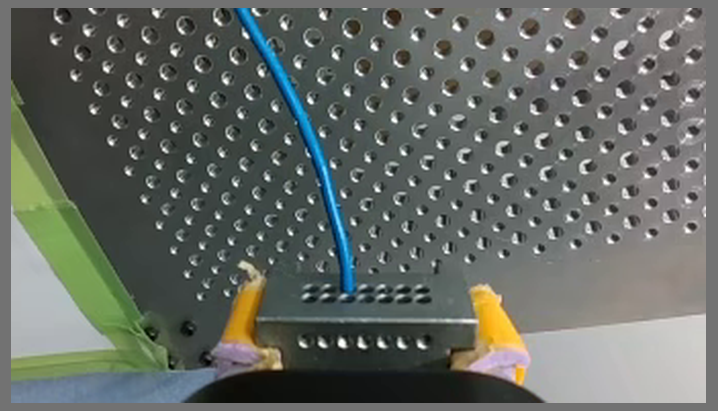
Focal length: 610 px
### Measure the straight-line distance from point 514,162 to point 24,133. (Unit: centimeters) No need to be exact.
28

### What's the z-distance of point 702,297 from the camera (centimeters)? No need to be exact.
37

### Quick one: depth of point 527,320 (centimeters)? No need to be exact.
39

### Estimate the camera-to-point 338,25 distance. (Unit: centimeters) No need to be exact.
30

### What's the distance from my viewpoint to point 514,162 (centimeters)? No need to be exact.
33

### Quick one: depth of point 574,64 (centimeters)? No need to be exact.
30

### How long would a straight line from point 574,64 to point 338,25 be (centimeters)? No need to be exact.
11

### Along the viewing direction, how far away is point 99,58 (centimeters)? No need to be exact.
32

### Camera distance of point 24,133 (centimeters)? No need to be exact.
35

